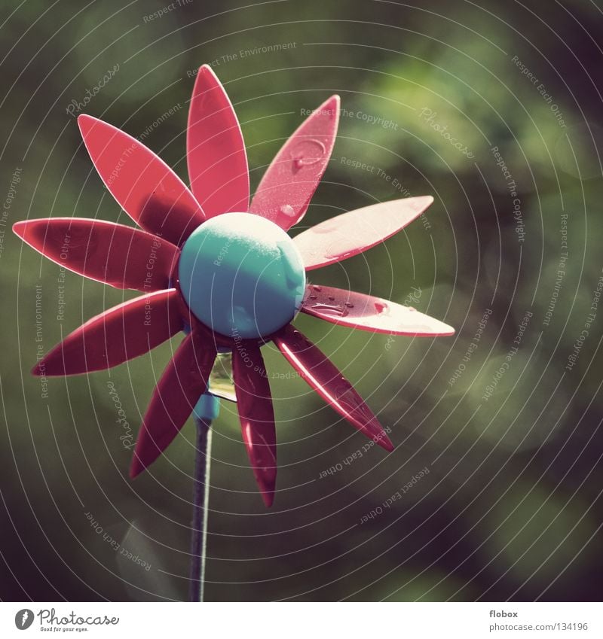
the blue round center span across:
7.6 centimetres
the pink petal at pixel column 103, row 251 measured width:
3.5 centimetres
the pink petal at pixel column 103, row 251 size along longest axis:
9.8 centimetres
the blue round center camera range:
56.6 centimetres
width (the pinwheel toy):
25.4 centimetres
